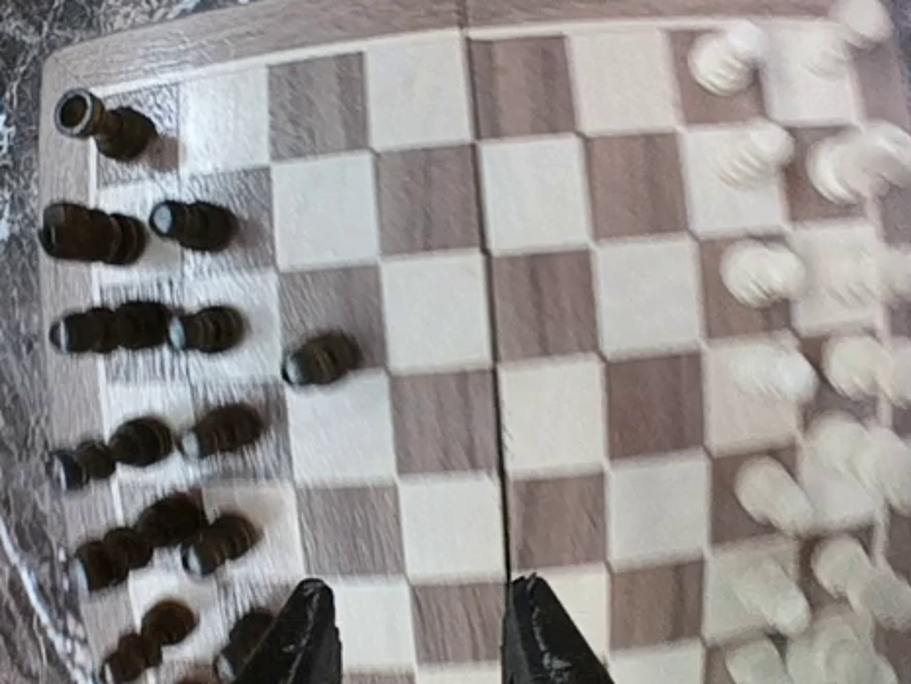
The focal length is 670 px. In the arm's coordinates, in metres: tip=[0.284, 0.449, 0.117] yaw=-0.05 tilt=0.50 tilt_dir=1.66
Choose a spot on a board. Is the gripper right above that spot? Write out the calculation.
Board: at (461, 163)
Going straight down, the gripper lands at: (447, 473)
Offset right in the image: about 0.005 m
Offset up in the image: about 0.084 m
Image right, in the arm's axes = (cos(yaw), sin(yaw)) = (cos(-0.05), sin(-0.05)) = (0.999, -0.050)
Image up, in the arm's axes = (-sin(yaw), cos(yaw)) = (0.050, 0.999)
Move = offset right * image right + offset up * image up = 0.005 * (0.999, -0.050) + 0.084 * (0.050, 0.999) = (0.009, 0.084) m
New position = tip + move = (0.284, 0.449) + (0.009, 0.084) = (0.293, 0.533) m
Distance to move = sqrt(0.009^2 + 0.084^2) = 0.084 m
Lined up (within 0.02 m)? 0.084 >= 0.02, so no
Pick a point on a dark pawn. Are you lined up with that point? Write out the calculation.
Dark pawn: at (120, 134)
Going straight down, the gripper lands at: (447, 473)
Offset right in the image: about -0.095 m
Offset up in the image: about 0.096 m
Image right, in the arm's axes = (cos(yaw), sin(yaw)) = (cos(-0.05), sin(-0.05)) = (0.999, -0.050)
Image up, in the arm's axes = (-sin(yaw), cos(yaw)) = (0.050, 0.999)
Move = offset right * image right + offset up * image up = -0.095 * (0.999, -0.050) + 0.096 * (0.050, 0.999) = (-0.090, 0.101) m
New position = tip + move = (0.284, 0.449) + (-0.090, 0.101) = (0.194, 0.550) m
Distance to move = sqrt((-0.090)^2 + 0.101^2) = 0.135 m
Lined up (within 0.02 m)? 0.135 >= 0.02, so no
